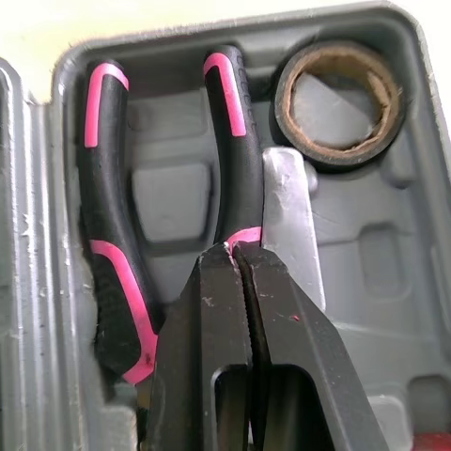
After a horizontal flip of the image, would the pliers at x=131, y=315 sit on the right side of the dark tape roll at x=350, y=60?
Yes.
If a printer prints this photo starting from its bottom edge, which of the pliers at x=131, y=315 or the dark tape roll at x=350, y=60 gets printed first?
The pliers.
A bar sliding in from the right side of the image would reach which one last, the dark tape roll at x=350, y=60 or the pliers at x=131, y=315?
The pliers.
